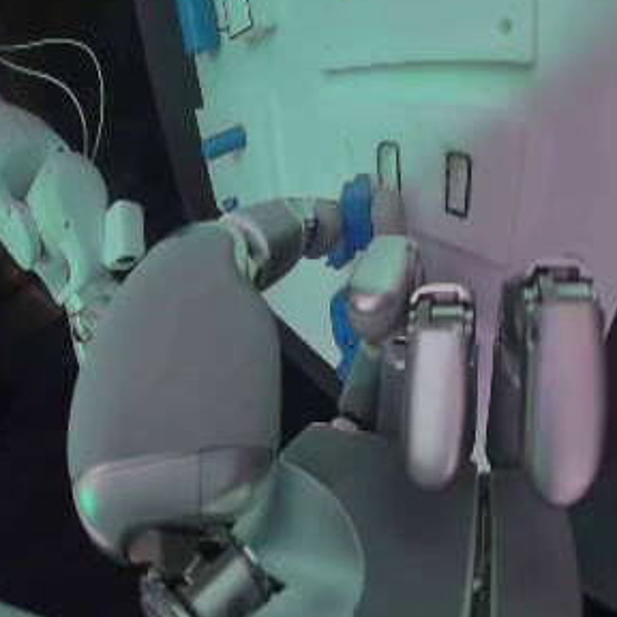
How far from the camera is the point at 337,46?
0.12 meters

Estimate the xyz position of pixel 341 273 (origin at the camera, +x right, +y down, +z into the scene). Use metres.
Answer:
(0.025, -0.022, 0.220)

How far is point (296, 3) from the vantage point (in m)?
0.12

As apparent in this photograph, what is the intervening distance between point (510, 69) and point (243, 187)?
9.71 inches

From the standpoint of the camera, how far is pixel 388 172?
13.6 centimetres

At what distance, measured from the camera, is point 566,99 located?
63 millimetres

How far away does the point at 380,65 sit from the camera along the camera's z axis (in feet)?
0.37

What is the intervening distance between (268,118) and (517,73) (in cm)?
17.0

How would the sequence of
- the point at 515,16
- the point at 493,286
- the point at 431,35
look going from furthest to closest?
the point at 493,286 > the point at 431,35 > the point at 515,16

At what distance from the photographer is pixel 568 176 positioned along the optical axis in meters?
0.07

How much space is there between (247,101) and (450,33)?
6.85 inches

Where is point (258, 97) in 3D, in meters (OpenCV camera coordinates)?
(-0.040, -0.126, 0.194)

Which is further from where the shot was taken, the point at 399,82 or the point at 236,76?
the point at 236,76

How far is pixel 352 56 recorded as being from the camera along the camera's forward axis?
117 millimetres

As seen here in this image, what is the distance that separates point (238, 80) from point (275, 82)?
5.4 centimetres

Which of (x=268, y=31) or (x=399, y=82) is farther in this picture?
(x=268, y=31)

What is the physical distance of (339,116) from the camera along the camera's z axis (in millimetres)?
146

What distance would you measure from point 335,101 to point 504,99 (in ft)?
0.30

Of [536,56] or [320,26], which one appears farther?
[320,26]

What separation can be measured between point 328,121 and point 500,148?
9.7 centimetres

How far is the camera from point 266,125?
0.663ft

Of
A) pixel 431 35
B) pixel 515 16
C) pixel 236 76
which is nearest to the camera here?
pixel 515 16

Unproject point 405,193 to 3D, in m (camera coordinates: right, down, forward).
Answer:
(0.049, -0.045, 0.135)
